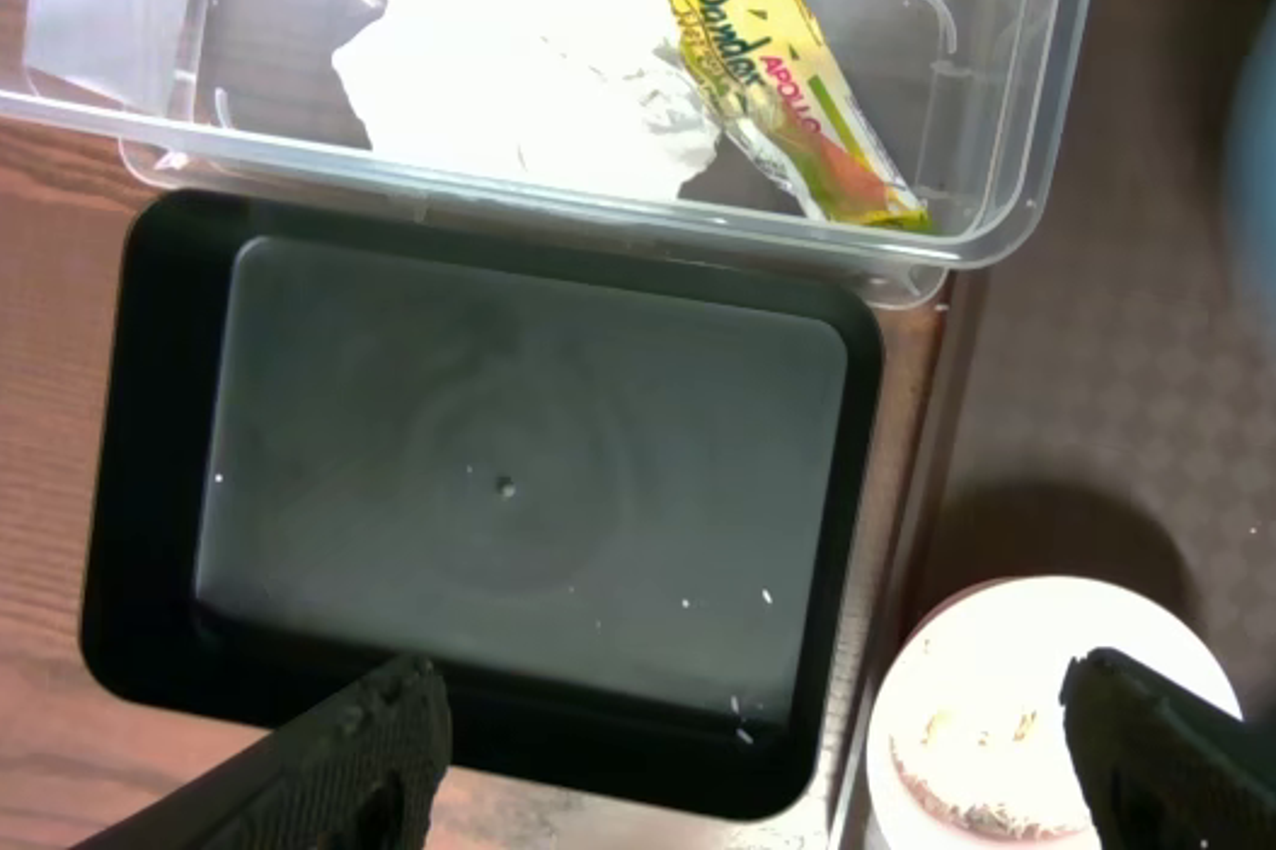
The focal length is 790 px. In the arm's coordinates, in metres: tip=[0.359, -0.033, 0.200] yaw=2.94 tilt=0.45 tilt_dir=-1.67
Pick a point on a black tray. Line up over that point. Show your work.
Black tray: pixel (487, 454)
Where the gripper would land: (773, 498)
Gap right in the image ≈ -0.112 m
Gap up in the image ≈ 0.016 m
Image right, in the arm's axes = (cos(yaw), sin(yaw)) = (cos(2.94), sin(2.94)) = (-0.980, 0.200)
Image up, in the arm's axes = (-sin(yaw), cos(yaw)) = (-0.200, -0.980)
Move = gap right × image right + gap up × image up = -0.112 × (-0.980, 0.200) + 0.016 × (-0.200, -0.980) = (0.107, -0.038) m
New position = tip + move = (0.359, -0.033) + (0.107, -0.038) = (0.466, -0.071) m
Distance to move = √(0.107² + (-0.038)²) = 0.114 m
Lined up before the move (within 0.02 m)? 0.114 ≥ 0.02, so no
